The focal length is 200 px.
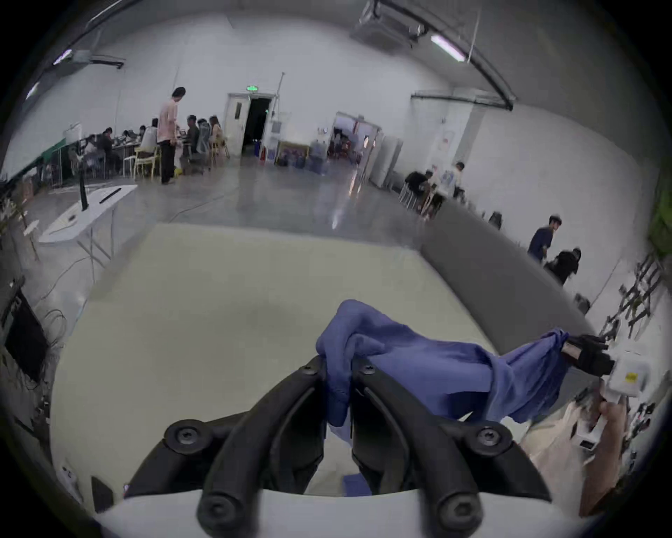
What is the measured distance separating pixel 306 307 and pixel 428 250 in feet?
3.529

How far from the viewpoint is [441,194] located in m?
3.999

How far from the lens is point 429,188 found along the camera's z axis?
4781 millimetres

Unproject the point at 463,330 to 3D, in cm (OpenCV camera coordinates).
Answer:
(68.6, 33.1, 90.7)

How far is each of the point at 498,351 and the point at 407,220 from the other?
3816 mm

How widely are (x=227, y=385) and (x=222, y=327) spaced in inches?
7.96

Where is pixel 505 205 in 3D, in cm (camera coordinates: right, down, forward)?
(550.4, -209.8, 471.4)

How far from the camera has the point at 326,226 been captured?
103.81 inches

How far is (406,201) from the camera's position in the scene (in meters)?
5.602

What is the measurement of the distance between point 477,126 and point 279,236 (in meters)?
8.581

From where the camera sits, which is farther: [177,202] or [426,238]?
[177,202]

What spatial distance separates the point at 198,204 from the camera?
7.201 feet

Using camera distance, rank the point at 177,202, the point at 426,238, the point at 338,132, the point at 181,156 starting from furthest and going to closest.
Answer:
the point at 338,132 > the point at 181,156 > the point at 177,202 > the point at 426,238

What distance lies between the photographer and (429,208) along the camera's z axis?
469.0 cm

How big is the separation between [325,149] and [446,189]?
12.445 ft

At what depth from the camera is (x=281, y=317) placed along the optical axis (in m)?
0.689

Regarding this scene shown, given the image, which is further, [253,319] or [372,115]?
[372,115]

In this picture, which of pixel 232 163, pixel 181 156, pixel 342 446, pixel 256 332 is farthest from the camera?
pixel 232 163

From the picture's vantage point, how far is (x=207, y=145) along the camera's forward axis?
9.876ft

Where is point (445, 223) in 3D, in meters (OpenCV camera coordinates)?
(0.768, -0.322, 1.250)

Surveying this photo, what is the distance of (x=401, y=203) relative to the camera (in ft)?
17.986

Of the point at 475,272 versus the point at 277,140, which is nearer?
the point at 475,272

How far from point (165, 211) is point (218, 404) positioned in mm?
2591
